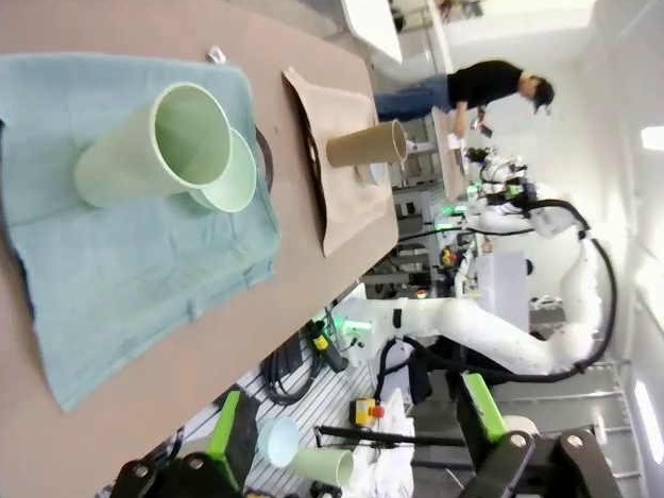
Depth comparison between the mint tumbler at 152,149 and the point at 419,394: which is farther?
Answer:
The point at 419,394
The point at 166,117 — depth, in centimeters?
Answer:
30.4 centimeters
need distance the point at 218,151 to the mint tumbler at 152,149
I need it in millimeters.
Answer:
82 millimeters
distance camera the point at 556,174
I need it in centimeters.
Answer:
410.6 centimeters
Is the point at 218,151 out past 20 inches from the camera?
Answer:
Nope
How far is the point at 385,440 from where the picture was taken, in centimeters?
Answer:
75.5 centimeters
